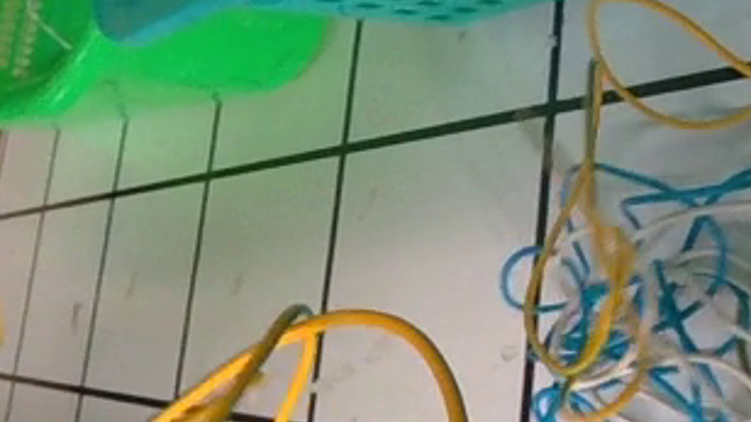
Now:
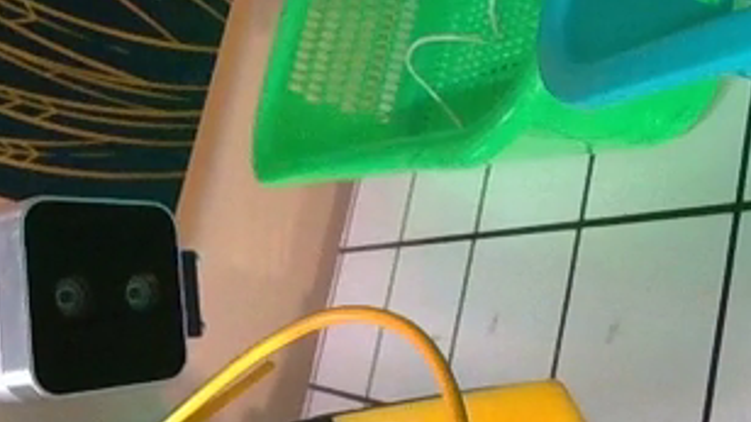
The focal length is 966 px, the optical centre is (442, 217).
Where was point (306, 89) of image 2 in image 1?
out of view
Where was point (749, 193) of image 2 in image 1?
[353, 136]
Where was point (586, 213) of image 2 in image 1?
[213, 164]
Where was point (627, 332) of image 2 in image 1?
[250, 284]
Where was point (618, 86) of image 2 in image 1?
[153, 20]
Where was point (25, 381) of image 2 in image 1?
out of view
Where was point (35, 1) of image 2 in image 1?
out of view
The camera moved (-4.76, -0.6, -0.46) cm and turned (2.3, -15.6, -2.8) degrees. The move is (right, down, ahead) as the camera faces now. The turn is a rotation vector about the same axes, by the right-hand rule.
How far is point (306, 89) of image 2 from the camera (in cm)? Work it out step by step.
Same point in image 1: out of view, so can't triangulate
Depth ~ 63.3 cm
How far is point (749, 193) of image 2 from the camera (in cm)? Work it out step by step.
Same point in image 1: (353, 136)
Lens distortion: small
With the camera's turn undone = (353, 136) rotated by (-2.3, 15.6, 2.8) degrees = (621, 177)
Disparity in x = 621 - 749 = -128 px
Pixels from centre = 621 - 442 = 179 px
Depth = (focal length * move right - pixels from centre * move ahead) / disparity = (966 * (-4.76) - 179 * (-0.46)) / (-128) = (-4598.16 - (-82.34)) / (-128) = -4515.82 / (-128) = 35.3 cm
